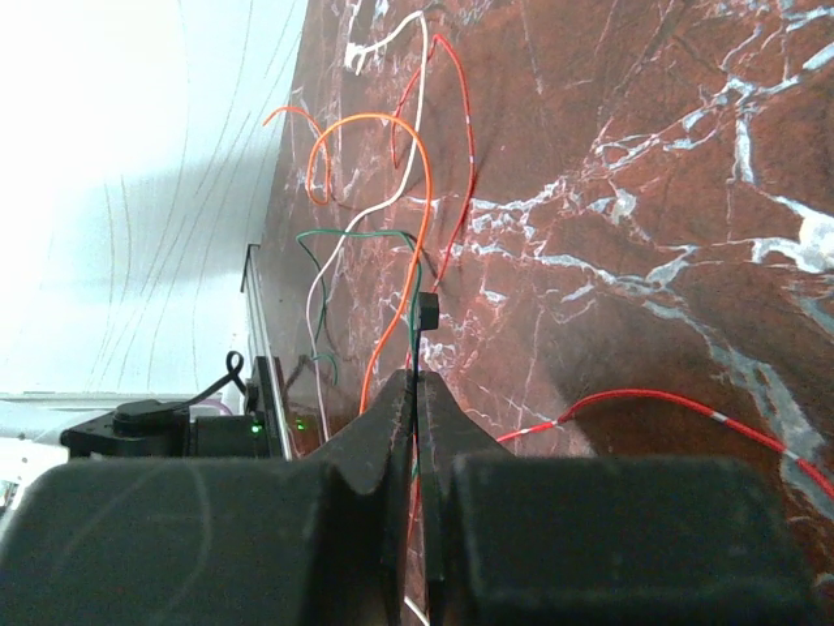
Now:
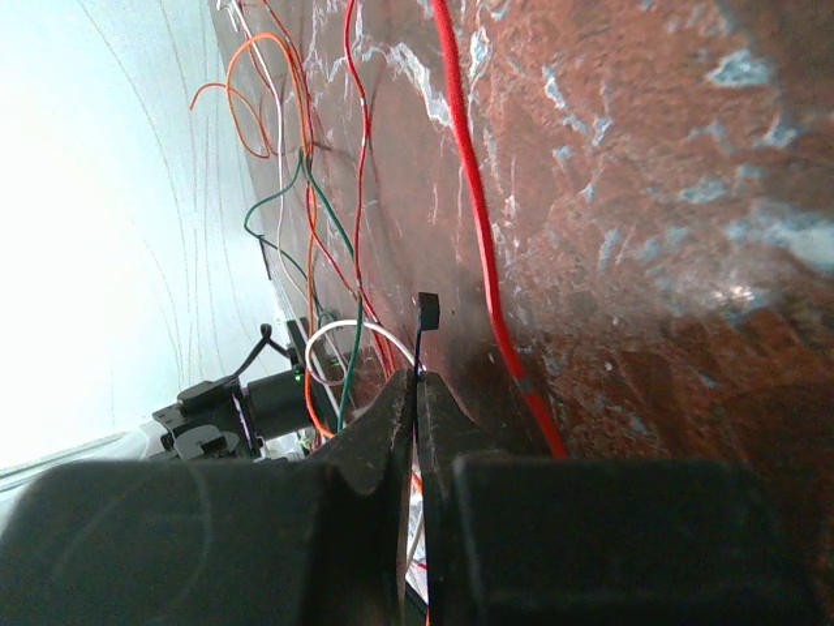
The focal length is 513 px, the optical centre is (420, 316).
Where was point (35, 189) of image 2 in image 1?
[28, 111]
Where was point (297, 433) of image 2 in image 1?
hidden
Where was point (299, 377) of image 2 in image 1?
[256, 428]
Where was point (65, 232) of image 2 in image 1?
[41, 167]
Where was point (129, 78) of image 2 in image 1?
[186, 44]
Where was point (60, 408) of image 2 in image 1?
out of view
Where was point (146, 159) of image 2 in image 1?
[167, 128]
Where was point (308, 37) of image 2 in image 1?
[518, 191]
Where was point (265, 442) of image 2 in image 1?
hidden
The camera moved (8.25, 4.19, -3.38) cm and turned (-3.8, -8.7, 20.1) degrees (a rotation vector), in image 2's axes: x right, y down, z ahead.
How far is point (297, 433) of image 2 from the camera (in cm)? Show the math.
Same point in image 1: hidden, so can't triangulate
Estimated depth: about 52.4 cm
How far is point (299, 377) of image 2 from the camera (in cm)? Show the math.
Same point in image 1: (256, 428)
Lens distortion: small
Without the rotation = (256, 428) rotated by (3.8, 8.7, -20.1) degrees = (379, 425)
Parallax in x = 379 - 299 = 80 px
Pixels from centre = 379 - 420 = -41 px
Depth = (focal length * move right - pixels from centre * move ahead) / parallax = (513 * 8.25 - (-41) * (-3.38)) / 80 = (4232.25 - 138.58) / 80 = 4093.67 / 80 = 51.2 cm
